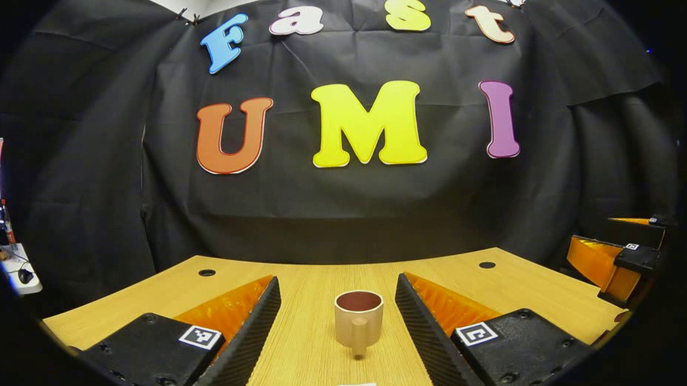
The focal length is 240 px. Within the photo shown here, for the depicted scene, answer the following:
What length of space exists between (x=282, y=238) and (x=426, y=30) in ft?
3.230

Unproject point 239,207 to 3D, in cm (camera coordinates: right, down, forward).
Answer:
(-31.6, 5.3, 67.1)

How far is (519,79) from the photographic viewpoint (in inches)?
23.15

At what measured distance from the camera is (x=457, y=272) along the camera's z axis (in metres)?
0.516

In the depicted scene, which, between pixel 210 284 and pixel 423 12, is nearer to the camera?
pixel 210 284

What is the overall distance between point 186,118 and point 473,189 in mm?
995

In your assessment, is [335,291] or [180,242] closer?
[335,291]

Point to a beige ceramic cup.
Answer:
[358, 319]

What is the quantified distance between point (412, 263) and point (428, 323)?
1.927 feet

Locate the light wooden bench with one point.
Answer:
[306,360]

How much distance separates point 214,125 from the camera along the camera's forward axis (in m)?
0.672

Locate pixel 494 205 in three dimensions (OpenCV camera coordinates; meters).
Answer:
(0.479, 0.050, 0.640)

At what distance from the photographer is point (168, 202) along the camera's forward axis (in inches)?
25.61

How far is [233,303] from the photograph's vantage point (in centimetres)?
9.9

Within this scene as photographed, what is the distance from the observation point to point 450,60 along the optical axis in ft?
2.135

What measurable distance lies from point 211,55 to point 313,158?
658 millimetres

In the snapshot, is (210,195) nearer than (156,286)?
No

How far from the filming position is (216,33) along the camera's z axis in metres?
0.657

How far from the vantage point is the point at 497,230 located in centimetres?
63.9
